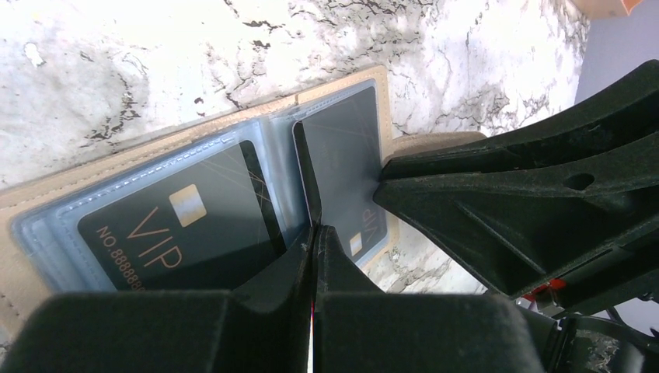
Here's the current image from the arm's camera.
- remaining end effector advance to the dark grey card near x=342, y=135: 3.5 cm.
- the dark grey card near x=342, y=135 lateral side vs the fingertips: Right.
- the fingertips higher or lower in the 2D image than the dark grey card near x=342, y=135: Lower.
